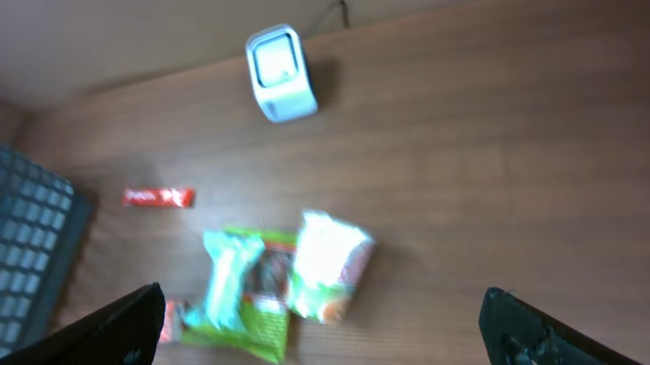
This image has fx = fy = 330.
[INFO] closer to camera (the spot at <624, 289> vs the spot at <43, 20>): The spot at <624, 289>.
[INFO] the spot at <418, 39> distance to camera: 54.1 centimetres.
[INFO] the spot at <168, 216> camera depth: 55.6 centimetres.
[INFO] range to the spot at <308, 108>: 54.5 centimetres.
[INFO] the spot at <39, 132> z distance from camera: 80.7 centimetres.
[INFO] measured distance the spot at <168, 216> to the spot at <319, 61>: 37.9 centimetres.
